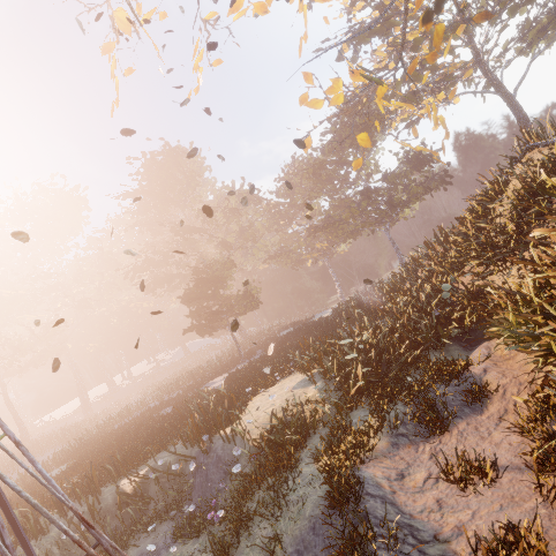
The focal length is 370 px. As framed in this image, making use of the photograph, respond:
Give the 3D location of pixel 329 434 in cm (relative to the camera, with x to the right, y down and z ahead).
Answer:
(135, 409, 981)

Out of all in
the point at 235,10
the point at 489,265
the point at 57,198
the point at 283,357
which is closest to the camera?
the point at 489,265

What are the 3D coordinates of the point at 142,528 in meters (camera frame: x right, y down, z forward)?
(-3.81, 7.04, 10.57)

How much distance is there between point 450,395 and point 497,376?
1151mm

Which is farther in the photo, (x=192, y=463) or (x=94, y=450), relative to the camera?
(x=94, y=450)

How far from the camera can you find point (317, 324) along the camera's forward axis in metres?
27.7

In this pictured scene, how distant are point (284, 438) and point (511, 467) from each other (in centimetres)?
549

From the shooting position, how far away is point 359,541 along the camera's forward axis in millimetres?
5869

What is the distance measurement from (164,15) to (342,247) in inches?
1785

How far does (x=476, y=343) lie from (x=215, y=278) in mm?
21637

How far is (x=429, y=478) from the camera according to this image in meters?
6.96

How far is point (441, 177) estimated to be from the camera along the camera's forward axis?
36.7m

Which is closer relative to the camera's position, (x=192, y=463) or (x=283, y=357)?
(x=192, y=463)

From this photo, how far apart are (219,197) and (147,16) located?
36.2m

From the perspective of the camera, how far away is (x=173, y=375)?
50.6 meters

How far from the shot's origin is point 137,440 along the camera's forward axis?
17.5m

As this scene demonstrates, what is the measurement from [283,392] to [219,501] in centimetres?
503

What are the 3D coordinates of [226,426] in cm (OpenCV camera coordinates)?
(-180, 516, 1306)

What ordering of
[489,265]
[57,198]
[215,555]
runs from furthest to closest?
1. [57,198]
2. [489,265]
3. [215,555]

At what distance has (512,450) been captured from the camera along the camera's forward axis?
22.3ft

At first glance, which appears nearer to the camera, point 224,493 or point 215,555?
point 215,555

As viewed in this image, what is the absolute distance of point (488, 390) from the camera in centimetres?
860

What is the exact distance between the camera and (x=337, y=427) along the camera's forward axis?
9629 mm
